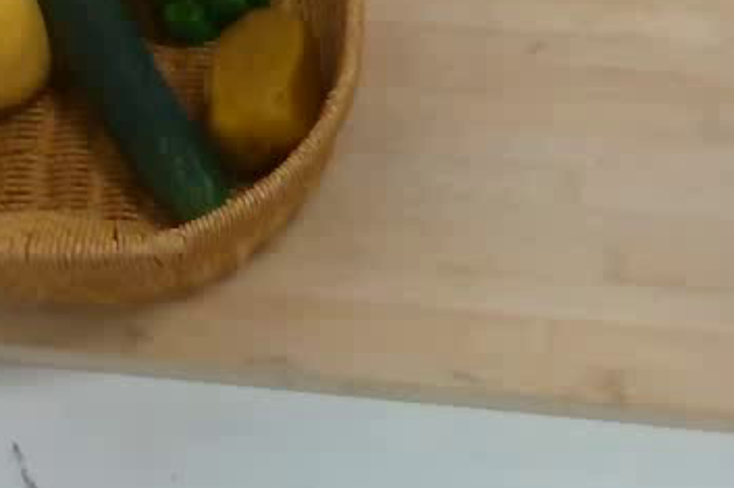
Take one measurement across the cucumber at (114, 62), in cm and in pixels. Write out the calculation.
Actual size ≈ 4.0 cm
Edge pixels: (78, 85), (143, 45)
Size in pixels = √((143 − 78)² + (85 − 45)²) = 76 px
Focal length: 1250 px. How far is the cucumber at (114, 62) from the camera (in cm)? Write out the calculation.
Depth = focal length × actual size / size in pixels = 1250 × 4.0 / 76 = 65.8 cm
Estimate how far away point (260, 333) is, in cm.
63.3
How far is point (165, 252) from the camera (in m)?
0.553
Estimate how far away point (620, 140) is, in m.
0.687
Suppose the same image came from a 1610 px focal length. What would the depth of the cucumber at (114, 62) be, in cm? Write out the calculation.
Depth = focal length × actual size / size in pixels = 1610 × 4.0 / 76 = 84.7 cm
